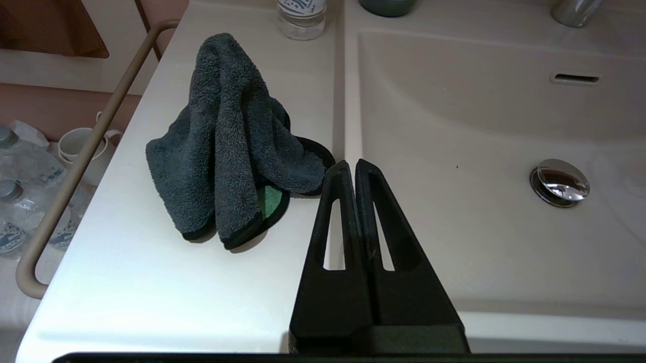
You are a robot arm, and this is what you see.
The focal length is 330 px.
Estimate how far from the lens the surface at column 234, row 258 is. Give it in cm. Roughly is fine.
approx. 27 cm
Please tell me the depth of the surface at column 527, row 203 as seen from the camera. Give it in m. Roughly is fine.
approx. 0.37 m
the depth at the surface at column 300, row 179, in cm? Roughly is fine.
approx. 29 cm
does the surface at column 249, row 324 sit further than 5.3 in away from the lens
yep
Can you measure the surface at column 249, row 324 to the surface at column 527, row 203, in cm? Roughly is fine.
approx. 33 cm
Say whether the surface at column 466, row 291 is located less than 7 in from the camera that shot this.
nope
